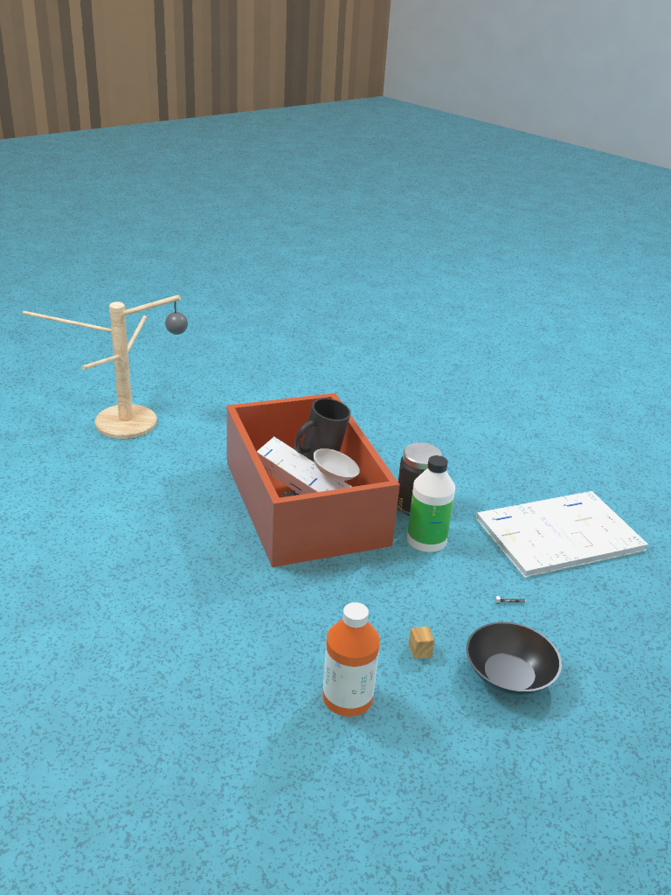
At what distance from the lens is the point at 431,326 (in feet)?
7.018

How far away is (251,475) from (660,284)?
161.4 cm

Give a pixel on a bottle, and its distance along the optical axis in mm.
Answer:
(350, 662), 1045 mm

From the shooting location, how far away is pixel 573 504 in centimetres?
149.8

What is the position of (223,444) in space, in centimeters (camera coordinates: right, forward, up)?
(-20.9, 162.1, 0.6)

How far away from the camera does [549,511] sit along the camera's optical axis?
4.842ft

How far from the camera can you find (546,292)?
2381 mm

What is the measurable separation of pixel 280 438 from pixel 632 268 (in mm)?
1511

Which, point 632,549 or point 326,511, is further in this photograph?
point 632,549

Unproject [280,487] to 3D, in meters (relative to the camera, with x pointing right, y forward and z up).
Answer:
(-0.095, 1.509, -0.069)

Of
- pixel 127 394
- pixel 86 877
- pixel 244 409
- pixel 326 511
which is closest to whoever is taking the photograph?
pixel 86 877

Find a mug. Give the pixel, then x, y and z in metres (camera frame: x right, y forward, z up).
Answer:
(323, 427), at (-0.019, 1.410, 0.032)

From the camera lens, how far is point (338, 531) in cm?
133.8

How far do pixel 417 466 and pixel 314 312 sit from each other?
867 mm

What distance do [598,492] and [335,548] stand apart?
20.47 inches

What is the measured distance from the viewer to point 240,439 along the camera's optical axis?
142.8 cm

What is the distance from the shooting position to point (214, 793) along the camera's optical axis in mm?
990

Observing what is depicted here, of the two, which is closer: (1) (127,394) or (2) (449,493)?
(2) (449,493)

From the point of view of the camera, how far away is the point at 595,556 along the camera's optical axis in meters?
1.384
